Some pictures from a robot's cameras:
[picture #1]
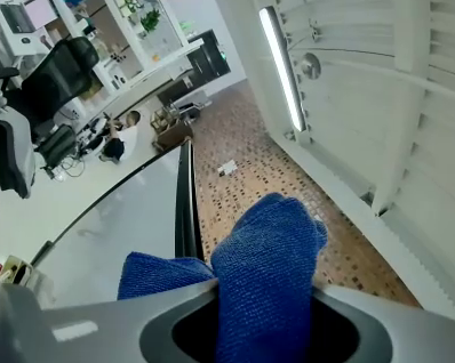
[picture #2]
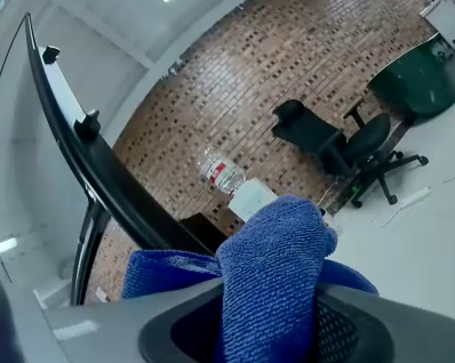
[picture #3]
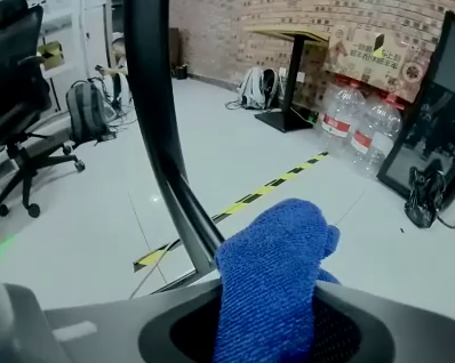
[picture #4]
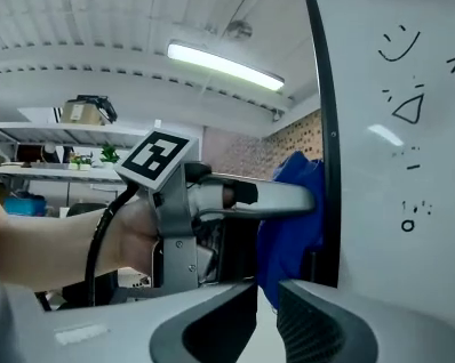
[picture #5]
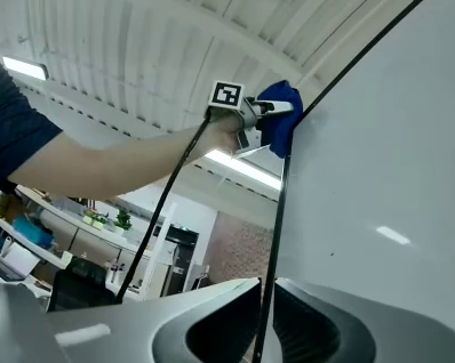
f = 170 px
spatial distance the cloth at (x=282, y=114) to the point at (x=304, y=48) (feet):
3.8
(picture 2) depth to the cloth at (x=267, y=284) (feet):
0.2
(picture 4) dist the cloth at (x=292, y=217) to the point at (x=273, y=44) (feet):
6.8
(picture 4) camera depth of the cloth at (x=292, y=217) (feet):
0.5
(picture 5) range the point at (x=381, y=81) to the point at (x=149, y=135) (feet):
8.8
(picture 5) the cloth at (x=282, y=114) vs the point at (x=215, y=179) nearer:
cloth at (x=282, y=114)
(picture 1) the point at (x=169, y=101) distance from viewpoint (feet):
19.2
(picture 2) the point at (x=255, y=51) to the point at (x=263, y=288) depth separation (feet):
4.9
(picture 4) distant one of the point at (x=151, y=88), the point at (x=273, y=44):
point at (x=151, y=88)
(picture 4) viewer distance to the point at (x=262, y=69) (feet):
5.0
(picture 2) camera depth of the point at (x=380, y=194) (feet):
3.2
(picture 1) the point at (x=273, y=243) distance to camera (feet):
0.3
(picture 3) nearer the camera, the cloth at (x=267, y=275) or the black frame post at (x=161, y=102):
cloth
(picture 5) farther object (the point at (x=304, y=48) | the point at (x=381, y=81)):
point at (x=304, y=48)
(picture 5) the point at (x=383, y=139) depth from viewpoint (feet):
0.4
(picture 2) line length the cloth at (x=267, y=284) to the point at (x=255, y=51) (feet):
6.8
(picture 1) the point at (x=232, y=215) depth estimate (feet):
6.9
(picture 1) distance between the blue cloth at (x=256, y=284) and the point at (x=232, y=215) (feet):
6.8
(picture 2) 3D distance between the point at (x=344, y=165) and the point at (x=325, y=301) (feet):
3.7
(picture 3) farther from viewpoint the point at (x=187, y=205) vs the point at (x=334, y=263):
point at (x=334, y=263)
